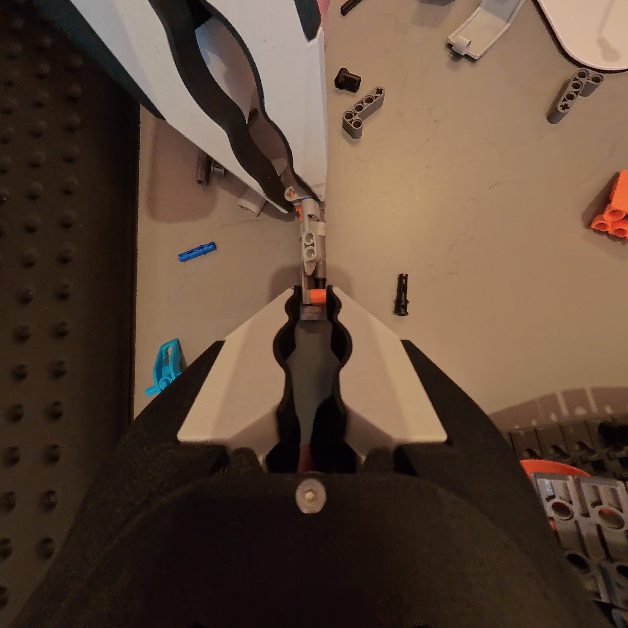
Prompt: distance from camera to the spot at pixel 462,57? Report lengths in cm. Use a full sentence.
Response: The z-distance from the camera to the spot at pixel 462,57 is 17.0 cm.

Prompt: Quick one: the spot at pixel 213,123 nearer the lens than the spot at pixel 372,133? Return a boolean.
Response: True

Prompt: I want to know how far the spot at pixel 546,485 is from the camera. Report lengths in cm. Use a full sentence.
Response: The z-distance from the camera to the spot at pixel 546,485 is 9.3 cm.

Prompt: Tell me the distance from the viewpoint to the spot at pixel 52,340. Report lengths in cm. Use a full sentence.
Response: Looking through the camera, the spot at pixel 52,340 is about 14.6 cm away.

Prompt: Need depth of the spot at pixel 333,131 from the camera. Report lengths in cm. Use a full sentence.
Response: From the lens, the spot at pixel 333,131 is about 17.2 cm away.

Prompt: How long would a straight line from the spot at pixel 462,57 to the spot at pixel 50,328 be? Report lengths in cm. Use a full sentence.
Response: The distance of the spot at pixel 462,57 from the spot at pixel 50,328 is about 30.0 cm.

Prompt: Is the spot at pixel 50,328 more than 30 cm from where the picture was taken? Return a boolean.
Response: False

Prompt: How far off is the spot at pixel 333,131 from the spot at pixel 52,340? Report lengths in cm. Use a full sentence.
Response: From the spot at pixel 52,340 to the spot at pixel 333,131 it is 20.9 cm.

